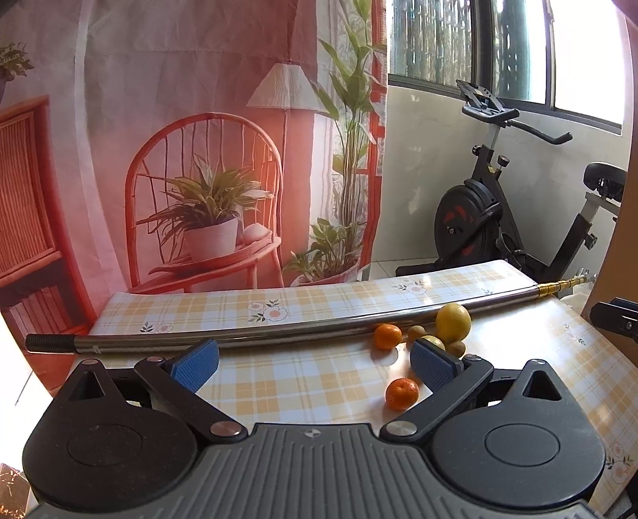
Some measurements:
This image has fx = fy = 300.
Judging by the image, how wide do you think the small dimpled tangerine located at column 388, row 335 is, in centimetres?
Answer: 3.9 cm.
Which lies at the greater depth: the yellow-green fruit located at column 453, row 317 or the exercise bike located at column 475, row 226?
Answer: The exercise bike.
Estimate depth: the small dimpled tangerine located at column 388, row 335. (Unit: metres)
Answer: 0.386 m.
